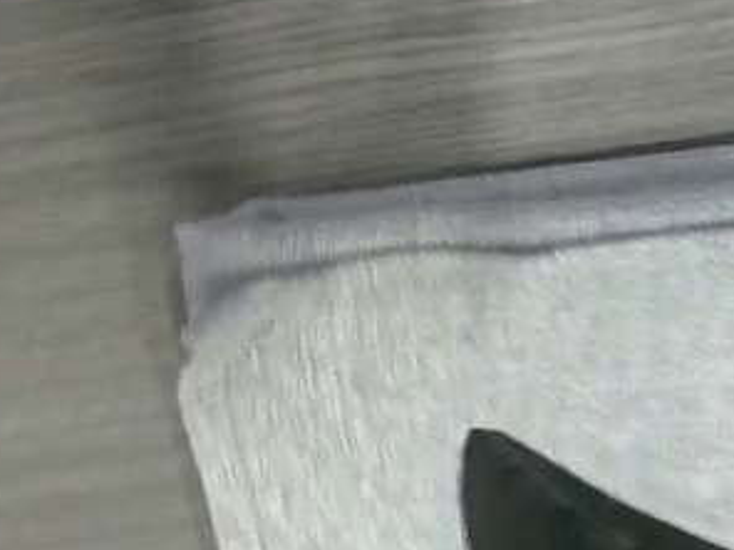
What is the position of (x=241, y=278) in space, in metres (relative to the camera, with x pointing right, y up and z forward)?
(-0.027, -0.001, 0.206)

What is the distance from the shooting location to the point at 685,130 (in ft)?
0.679

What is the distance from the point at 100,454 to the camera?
219 millimetres

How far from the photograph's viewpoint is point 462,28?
7.55 inches

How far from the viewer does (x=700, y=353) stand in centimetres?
22.7

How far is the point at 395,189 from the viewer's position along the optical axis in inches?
7.98

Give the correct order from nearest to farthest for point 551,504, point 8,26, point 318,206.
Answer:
point 551,504 < point 8,26 < point 318,206

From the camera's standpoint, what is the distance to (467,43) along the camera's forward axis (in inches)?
7.60

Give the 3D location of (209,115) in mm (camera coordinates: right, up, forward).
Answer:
(-31, 31, 191)

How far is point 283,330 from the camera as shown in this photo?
8.35 inches

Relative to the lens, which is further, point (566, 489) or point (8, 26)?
point (8, 26)

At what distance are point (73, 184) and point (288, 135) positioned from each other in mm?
45

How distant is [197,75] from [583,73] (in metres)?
0.075

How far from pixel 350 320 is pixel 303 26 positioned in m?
0.063

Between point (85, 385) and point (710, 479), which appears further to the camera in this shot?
point (710, 479)

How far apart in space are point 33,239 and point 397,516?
108 mm

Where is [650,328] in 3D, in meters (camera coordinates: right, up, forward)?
(0.062, -0.012, 0.223)

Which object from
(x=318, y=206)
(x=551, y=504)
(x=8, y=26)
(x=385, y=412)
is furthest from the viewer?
(x=385, y=412)

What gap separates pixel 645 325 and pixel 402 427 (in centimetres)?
5.8

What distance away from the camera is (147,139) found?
7.54 inches

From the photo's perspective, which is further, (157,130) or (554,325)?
(554,325)

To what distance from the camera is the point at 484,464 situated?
0.447ft

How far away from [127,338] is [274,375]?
34mm
